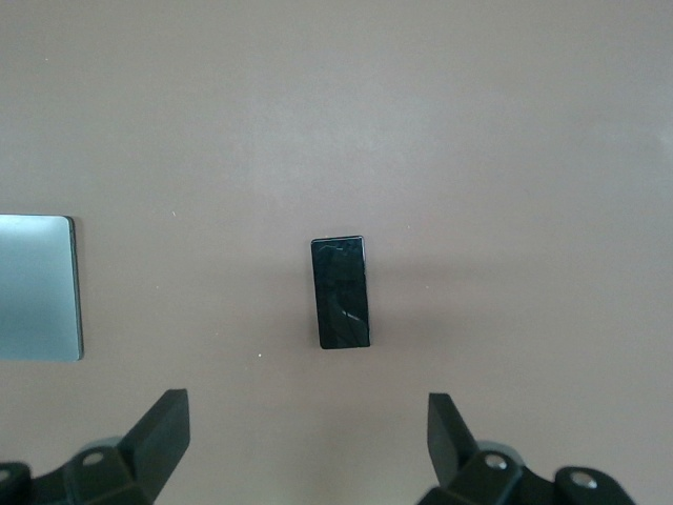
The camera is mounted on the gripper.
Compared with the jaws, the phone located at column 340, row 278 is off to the right.
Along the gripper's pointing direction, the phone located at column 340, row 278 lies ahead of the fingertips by 399mm.
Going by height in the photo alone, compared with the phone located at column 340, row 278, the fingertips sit lower.
